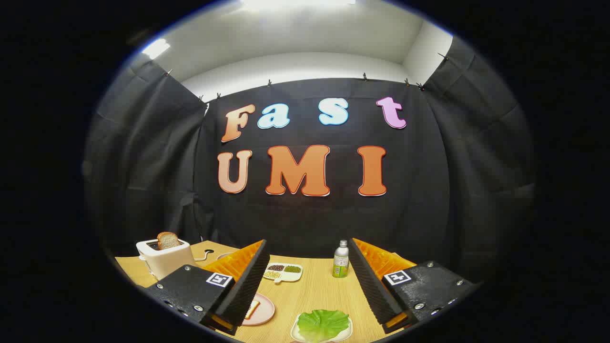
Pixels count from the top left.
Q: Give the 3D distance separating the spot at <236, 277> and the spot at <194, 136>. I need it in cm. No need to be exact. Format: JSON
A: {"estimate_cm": 148}
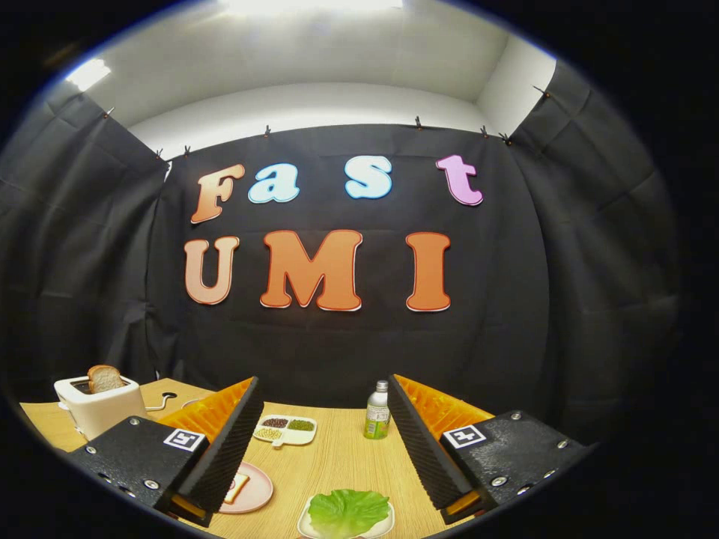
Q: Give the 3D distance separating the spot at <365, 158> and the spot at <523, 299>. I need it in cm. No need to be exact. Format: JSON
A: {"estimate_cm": 95}
